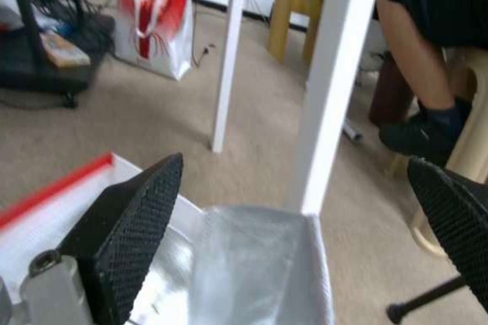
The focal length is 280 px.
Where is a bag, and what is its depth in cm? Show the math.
Position in the image: (154, 23)
Opposite edges: (119, 14), (192, 19)
Span in the image = √((192 - 119)² + (19 - 14)²) = 73 px
Actual span ≈ 29.8 cm
Depth = focal length × actual span / span in the image = 280 × 29.8 / 73 = 114.3 cm
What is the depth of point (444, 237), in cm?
9.9
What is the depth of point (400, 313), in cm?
55.6
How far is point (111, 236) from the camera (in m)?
0.071
